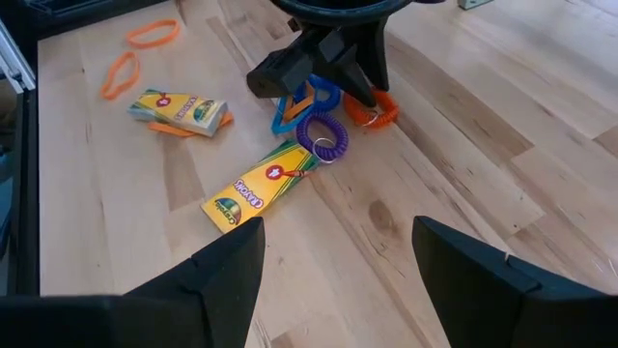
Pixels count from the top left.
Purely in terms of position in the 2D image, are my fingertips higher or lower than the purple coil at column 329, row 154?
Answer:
lower
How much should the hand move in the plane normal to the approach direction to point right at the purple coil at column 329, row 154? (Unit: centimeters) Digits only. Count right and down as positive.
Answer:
[0.1, 2.5]
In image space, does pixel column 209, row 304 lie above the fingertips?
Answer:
no
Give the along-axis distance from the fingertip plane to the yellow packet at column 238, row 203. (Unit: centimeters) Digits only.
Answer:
12.4
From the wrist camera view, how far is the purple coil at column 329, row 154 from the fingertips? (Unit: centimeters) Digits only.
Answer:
16.8
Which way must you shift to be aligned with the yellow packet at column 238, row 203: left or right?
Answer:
left
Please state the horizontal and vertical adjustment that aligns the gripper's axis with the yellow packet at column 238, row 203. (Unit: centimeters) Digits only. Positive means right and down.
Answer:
[-7.1, 5.2]
